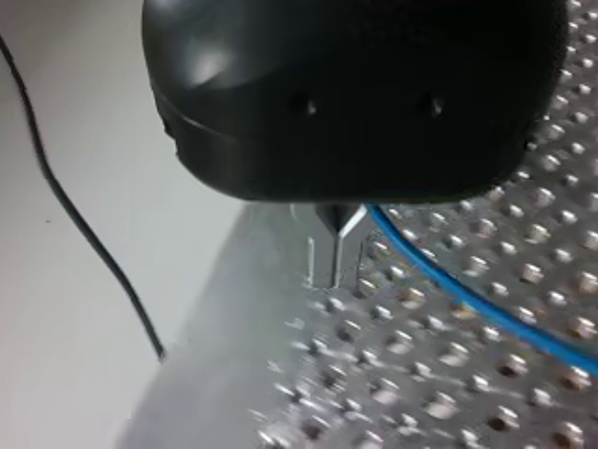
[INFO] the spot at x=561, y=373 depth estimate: 19.6cm
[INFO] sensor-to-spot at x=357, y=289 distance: 23.5cm
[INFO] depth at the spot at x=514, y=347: 20.5cm
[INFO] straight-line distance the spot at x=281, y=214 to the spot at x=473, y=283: 9.4cm
